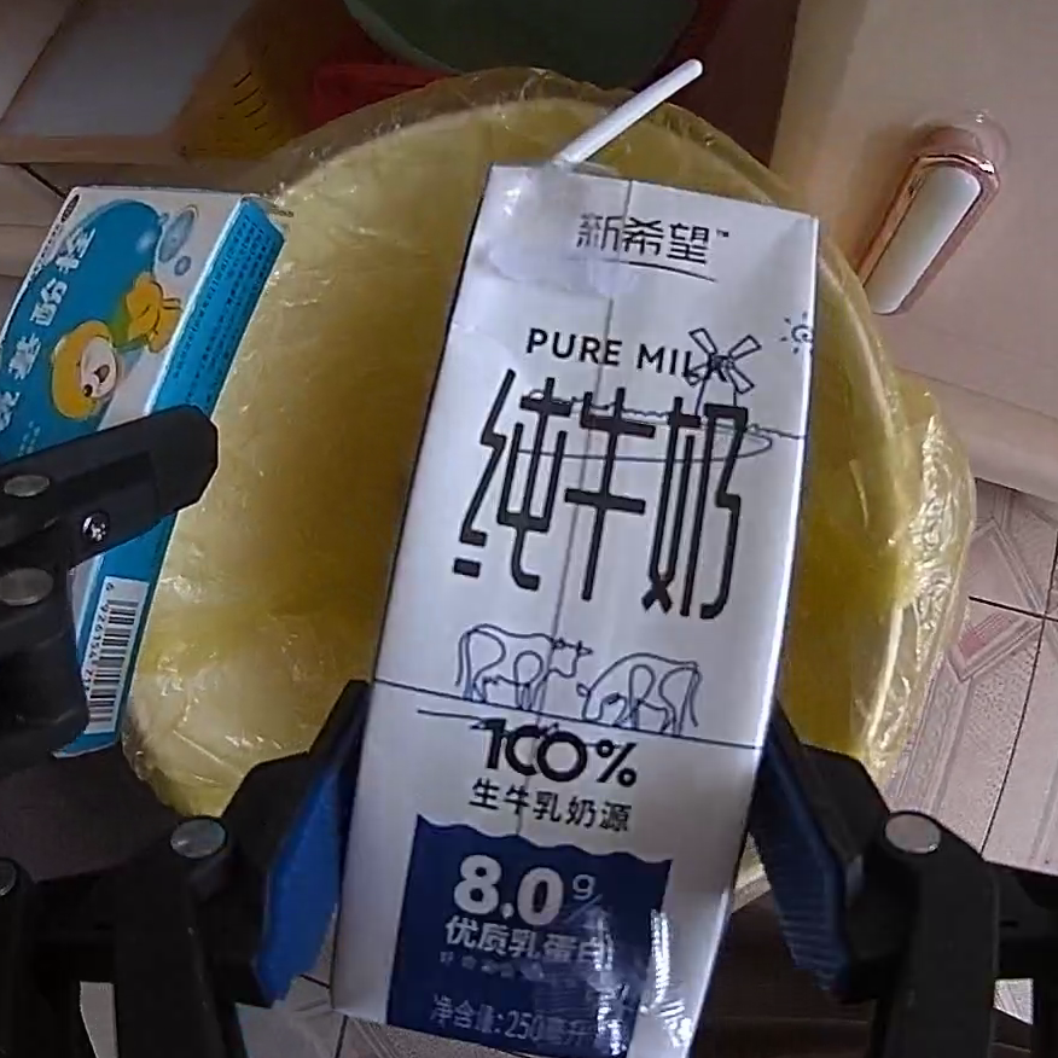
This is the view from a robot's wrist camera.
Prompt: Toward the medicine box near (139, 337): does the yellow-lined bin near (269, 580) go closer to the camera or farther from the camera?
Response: Closer

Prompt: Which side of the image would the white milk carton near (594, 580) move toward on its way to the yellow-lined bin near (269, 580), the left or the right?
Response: Left

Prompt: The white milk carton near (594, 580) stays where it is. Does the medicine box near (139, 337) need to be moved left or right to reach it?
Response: Right

